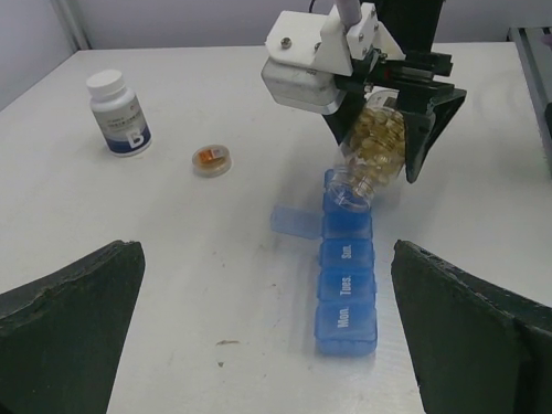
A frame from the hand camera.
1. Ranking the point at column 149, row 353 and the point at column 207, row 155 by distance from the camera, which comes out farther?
The point at column 207, row 155 is more distant.
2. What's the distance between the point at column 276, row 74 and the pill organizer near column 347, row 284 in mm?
That's roughly 151 millimeters.
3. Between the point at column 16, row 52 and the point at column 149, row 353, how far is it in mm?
Around 600 millimeters, point to point.
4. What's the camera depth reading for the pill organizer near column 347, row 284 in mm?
Estimated at 300 millimeters.
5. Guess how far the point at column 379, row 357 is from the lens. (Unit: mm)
285 millimeters from the camera.
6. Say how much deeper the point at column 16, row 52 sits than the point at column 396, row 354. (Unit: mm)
384 millimeters more distance.
